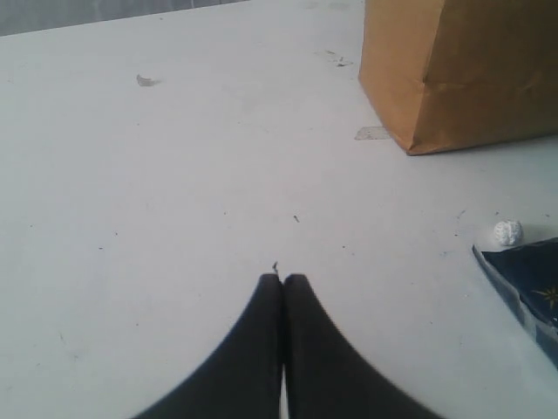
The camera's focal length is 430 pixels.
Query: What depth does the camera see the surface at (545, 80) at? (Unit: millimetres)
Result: About 328 millimetres
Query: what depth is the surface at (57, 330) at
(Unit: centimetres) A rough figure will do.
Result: About 26 centimetres
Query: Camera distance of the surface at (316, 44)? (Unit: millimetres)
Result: About 550 millimetres
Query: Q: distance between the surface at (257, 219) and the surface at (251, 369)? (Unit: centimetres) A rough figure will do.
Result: About 25 centimetres
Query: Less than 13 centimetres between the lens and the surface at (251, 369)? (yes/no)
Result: Yes
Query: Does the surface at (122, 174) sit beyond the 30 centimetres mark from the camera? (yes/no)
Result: Yes
